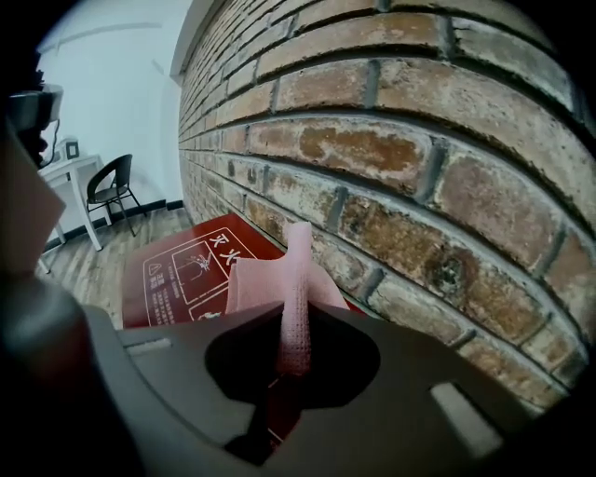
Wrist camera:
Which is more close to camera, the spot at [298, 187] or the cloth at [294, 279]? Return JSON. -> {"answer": "cloth at [294, 279]"}
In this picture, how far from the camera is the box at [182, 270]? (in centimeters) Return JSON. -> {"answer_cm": 12.7}
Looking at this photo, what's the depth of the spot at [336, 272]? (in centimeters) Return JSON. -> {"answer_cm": 15.3}
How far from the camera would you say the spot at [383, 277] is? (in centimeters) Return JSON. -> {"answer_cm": 11.6}
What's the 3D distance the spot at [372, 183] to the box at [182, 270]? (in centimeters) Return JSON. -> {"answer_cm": 20.5}
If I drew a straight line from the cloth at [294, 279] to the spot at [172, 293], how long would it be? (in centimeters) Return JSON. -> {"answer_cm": 12.2}
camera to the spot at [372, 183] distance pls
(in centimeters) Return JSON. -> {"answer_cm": 10.2}
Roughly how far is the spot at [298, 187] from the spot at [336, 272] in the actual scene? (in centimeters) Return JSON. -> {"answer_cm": 10.5}
